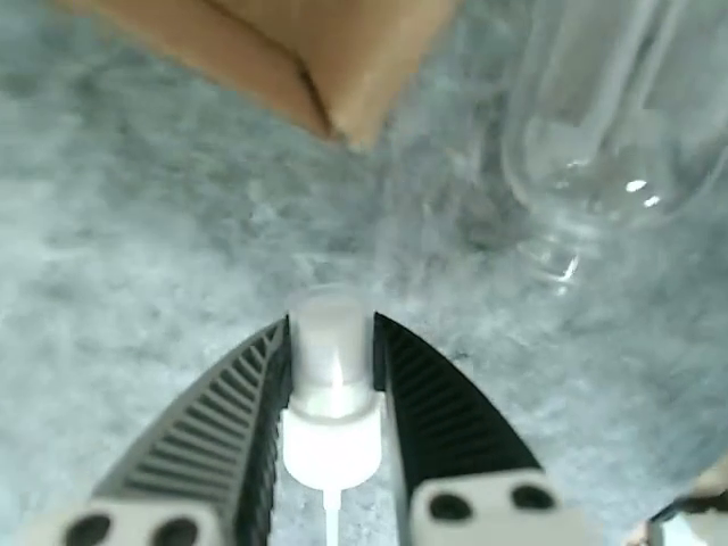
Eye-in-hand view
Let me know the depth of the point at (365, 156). It's 0.150 meters away.
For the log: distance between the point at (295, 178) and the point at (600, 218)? Around 0.087 meters, point to point.
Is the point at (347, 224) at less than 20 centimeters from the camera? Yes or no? Yes.
